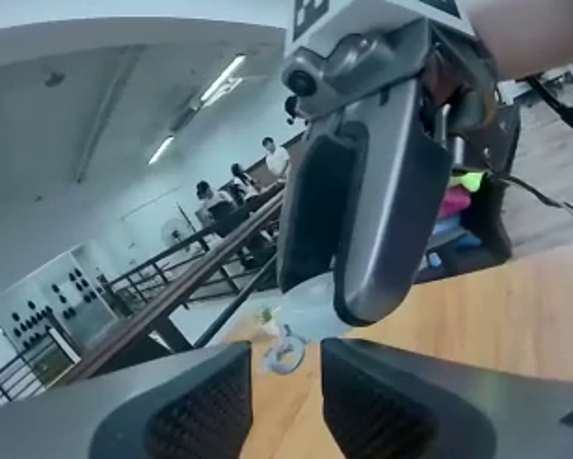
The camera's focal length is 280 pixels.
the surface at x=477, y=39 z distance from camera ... 10.4cm
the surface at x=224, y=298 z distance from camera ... 340.2cm
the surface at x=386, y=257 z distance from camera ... 9.5cm
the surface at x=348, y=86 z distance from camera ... 13.0cm
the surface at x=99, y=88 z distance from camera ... 316.4cm
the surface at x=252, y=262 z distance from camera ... 289.0cm
